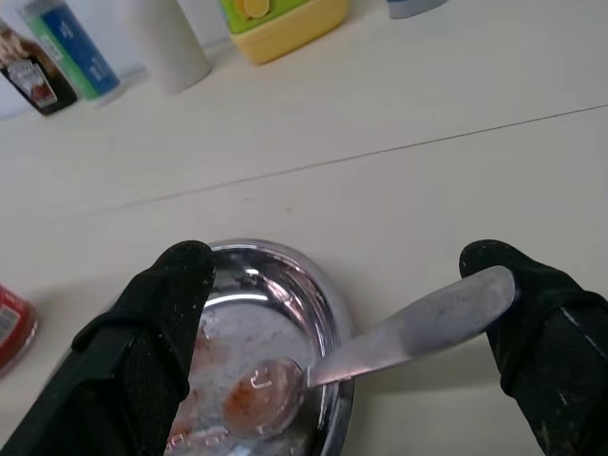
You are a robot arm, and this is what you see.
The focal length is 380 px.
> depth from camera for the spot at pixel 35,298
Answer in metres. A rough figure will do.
0.28 metres
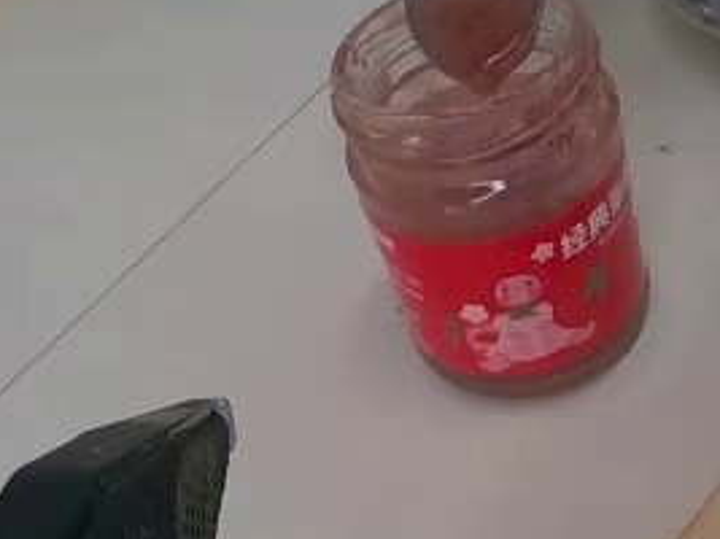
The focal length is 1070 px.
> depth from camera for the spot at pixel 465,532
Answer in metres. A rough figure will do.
0.23 metres
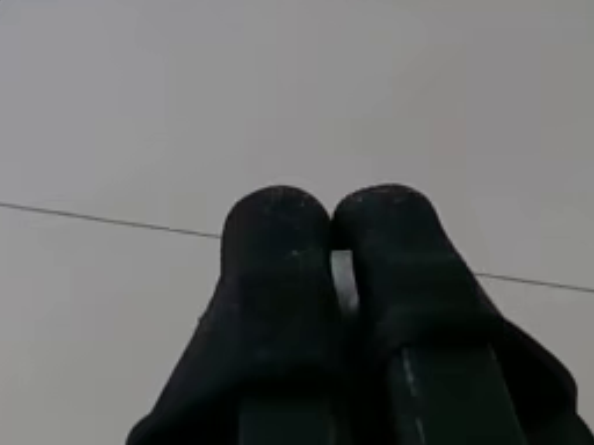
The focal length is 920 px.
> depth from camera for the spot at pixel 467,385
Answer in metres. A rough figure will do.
0.07 metres
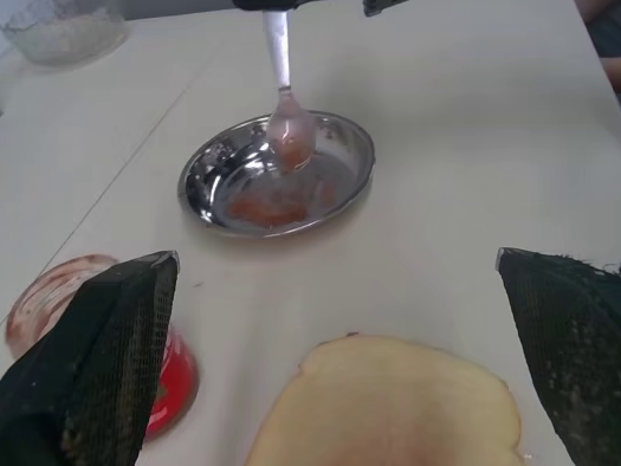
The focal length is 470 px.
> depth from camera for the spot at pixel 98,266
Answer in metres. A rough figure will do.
0.20 metres
